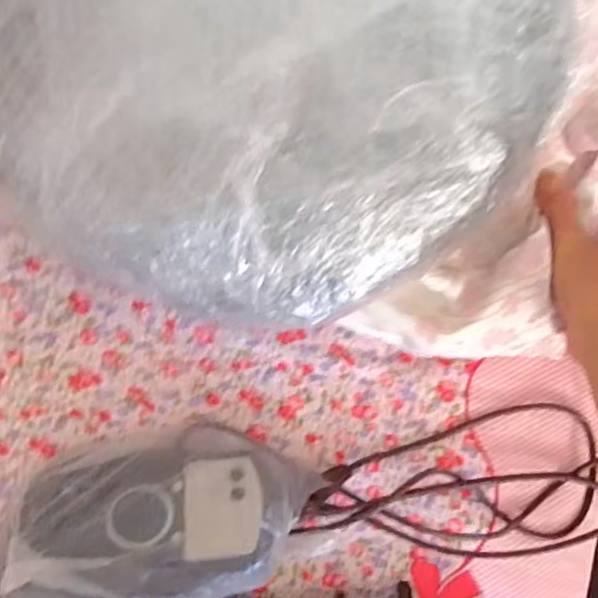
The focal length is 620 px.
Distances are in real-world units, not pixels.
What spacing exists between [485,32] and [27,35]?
27.9cm

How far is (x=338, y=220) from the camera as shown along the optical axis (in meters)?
0.402

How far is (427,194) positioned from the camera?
0.403 m

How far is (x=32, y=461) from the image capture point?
20.07 inches

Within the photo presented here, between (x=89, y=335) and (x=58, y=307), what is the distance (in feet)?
0.110

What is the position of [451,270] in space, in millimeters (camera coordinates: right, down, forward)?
(122, -17, 501)

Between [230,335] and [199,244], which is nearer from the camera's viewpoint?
[199,244]

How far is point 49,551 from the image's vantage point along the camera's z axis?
444 millimetres

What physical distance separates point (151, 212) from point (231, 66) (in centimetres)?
9.6

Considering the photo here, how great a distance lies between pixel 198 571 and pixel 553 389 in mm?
362

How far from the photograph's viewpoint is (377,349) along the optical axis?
550 mm

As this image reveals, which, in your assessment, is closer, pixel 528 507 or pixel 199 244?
pixel 199 244

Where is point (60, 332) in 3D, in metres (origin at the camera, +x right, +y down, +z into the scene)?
(-0.193, 0.035, 0.537)

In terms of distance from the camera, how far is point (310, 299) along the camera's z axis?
41.7 cm

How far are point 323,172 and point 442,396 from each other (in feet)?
0.803

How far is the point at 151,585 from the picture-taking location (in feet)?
1.347

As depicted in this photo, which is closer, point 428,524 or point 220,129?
point 220,129

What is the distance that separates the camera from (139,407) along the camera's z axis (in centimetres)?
52.6

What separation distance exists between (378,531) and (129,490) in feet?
0.691

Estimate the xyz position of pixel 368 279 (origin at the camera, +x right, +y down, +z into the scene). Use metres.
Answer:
(0.047, -0.007, 0.414)

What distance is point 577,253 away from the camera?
49.2 centimetres
